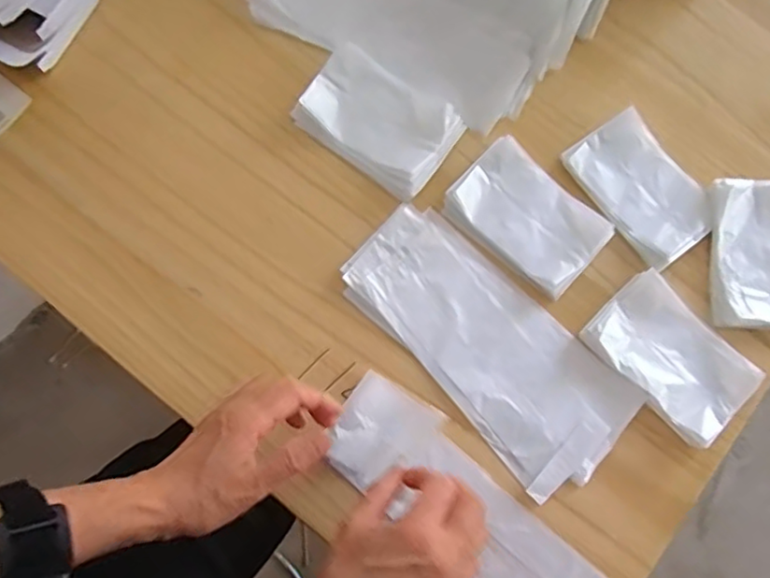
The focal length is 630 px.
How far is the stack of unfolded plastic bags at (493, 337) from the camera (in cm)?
52.7
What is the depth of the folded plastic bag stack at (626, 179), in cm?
56.4
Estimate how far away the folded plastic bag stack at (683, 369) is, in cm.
52.7
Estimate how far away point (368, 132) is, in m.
0.553
